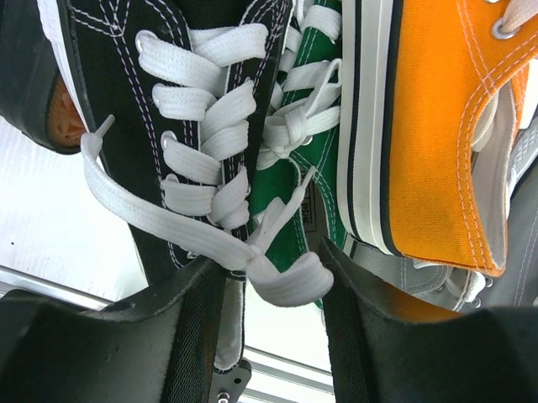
Query: If a cover slid in from the right edge of the image, would the green shoe near [332, 194] be hidden before or after the orange shoe near [429, 135]?
Result: after
Query: A curtain drawn sideways across the camera's view hides the orange shoe near [429, 135] sooner than the green shoe near [332, 194]. Was it drawn from the right or left?
Result: right
